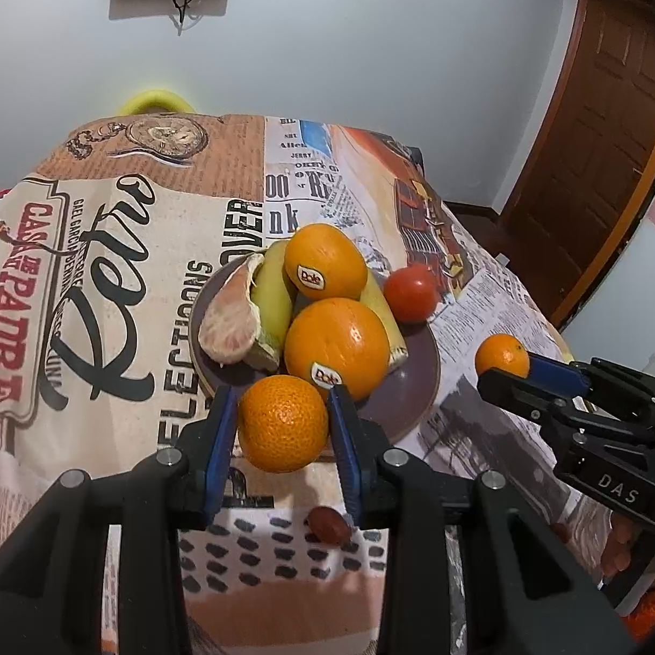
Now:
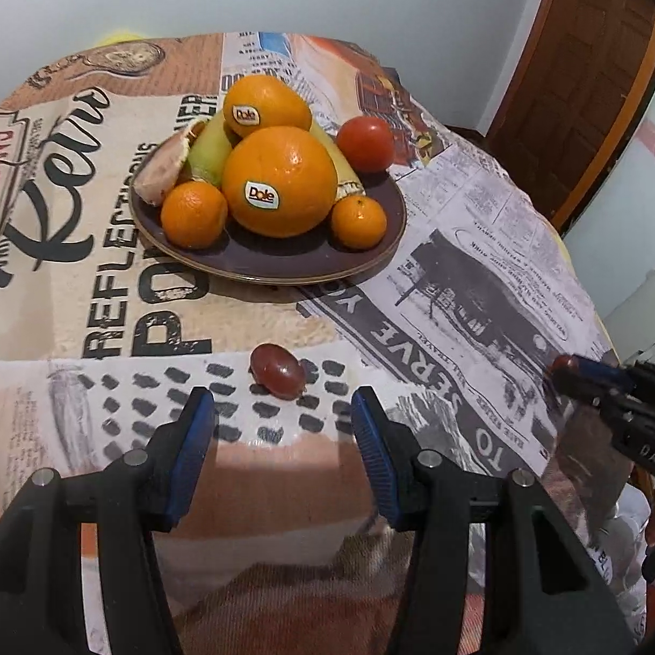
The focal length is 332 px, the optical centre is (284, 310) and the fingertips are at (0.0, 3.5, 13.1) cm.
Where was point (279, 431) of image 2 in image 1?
[327, 570]
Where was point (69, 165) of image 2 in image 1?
[117, 275]
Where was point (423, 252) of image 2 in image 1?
[449, 402]
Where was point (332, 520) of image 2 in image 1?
[362, 630]
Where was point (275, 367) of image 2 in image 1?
[329, 527]
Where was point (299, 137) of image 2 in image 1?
[360, 315]
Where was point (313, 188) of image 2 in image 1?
[372, 376]
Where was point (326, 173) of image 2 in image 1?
[383, 356]
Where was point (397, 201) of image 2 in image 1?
[433, 355]
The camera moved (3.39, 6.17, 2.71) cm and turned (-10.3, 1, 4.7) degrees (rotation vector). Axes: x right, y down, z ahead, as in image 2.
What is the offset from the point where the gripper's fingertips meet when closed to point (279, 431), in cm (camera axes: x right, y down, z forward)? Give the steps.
Match in image 1: (327, 570)
Lens distortion: too large to triangulate
Depth: about 13.7 cm
Right of the camera: about -0.2 cm
Down from the camera: about 5.2 cm
Offset = (right, down, depth) - fingertips = (-0.2, 5.2, 13.7) - (0.0, 3.5, 13.1) = (-0.2, 1.7, 0.6) cm
If I closed now, would that point be between the fingertips? no
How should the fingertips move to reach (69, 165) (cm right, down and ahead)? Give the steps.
Match in image 1: (117, 275)
Lens distortion: too large to triangulate
Depth: about 22.4 cm
Right of the camera: about -18.8 cm
Down from the camera: about -12.7 cm
Offset = (right, down, depth) - fingertips = (-18.8, -12.7, 22.4) - (0.0, 3.5, 13.1) = (-18.8, -16.2, 9.3) cm
If I closed now, would that point be between the fingertips? no
